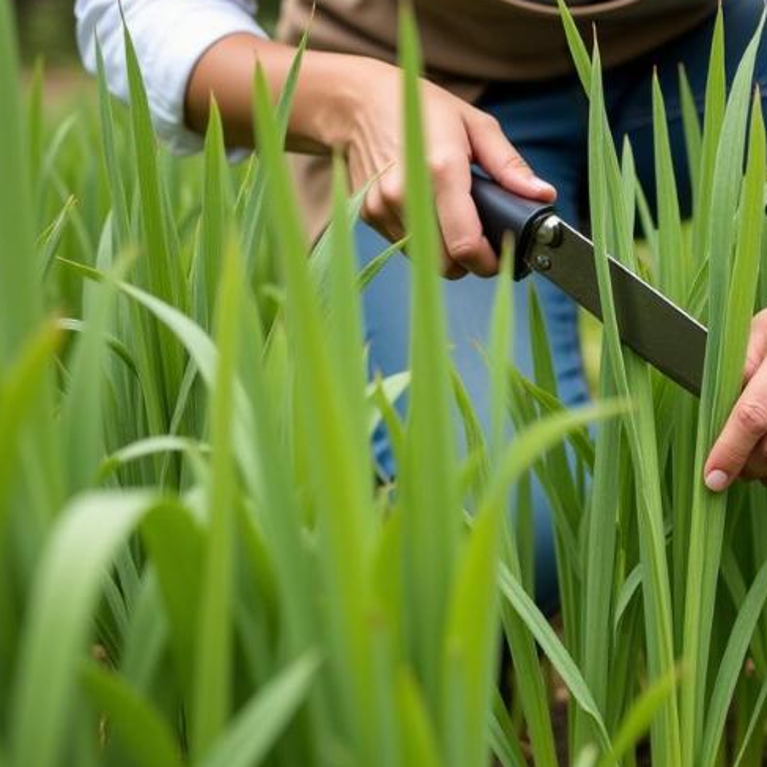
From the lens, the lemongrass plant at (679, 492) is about 1.40 m away.
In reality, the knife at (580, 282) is 0.03 m wide.
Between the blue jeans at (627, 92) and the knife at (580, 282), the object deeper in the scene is the blue jeans.
